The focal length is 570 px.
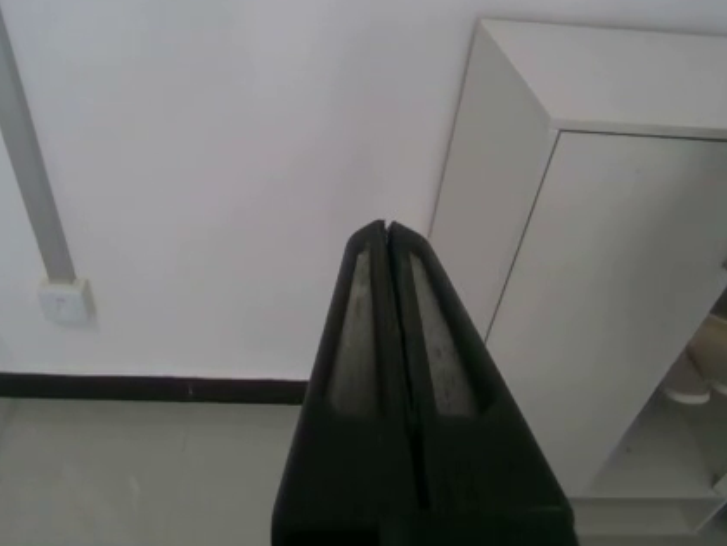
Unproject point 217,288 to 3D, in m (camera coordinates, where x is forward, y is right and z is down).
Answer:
(0.612, -0.159, 0.017)

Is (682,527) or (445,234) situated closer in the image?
(445,234)

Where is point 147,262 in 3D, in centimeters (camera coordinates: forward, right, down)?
(58.3, -22.4, -1.1)

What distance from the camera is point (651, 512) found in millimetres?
699

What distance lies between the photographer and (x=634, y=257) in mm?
375

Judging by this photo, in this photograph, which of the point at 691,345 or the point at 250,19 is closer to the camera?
the point at 250,19

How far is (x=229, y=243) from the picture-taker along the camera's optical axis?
575mm

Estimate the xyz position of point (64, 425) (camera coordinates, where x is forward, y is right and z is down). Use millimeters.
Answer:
(687, -368, 187)

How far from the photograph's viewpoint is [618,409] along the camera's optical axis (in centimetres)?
50.2

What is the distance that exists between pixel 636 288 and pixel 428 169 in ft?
0.710

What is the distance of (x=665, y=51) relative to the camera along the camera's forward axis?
0.414 m

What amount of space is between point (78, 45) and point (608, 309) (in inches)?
17.69

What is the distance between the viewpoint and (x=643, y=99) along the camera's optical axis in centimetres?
33.6

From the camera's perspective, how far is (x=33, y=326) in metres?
0.631

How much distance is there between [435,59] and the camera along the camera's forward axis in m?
0.471

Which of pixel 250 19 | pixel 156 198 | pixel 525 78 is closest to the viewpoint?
pixel 525 78

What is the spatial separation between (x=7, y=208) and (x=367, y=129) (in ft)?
1.158

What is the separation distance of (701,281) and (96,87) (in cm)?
48.6

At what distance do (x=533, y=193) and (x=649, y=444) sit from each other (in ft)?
1.547

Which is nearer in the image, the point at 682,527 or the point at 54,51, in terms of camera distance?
the point at 54,51

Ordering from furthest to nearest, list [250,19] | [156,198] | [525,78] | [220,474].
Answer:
[220,474]
[156,198]
[250,19]
[525,78]

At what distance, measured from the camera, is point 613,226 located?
354 millimetres

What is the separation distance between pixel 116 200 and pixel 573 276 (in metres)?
0.409
